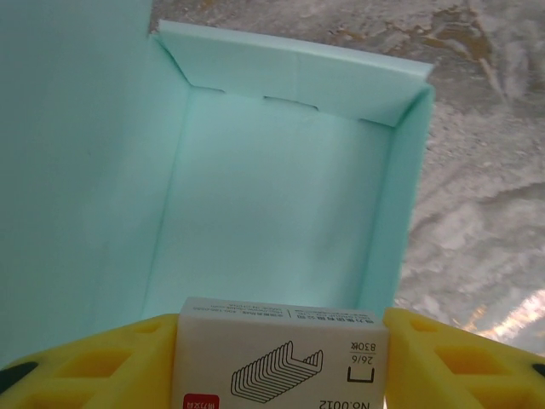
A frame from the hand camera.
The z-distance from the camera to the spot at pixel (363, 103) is 139 millimeters.
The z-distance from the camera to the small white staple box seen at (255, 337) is 78 millimeters.
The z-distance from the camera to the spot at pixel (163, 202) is 162 millimeters.
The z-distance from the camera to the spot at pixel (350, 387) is 77 millimeters.
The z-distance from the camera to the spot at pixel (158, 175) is 147 millimeters.
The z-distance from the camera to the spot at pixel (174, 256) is 162 millimeters.
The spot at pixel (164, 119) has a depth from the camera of 144 millimeters.
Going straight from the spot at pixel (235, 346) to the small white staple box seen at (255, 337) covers 5 millimeters.
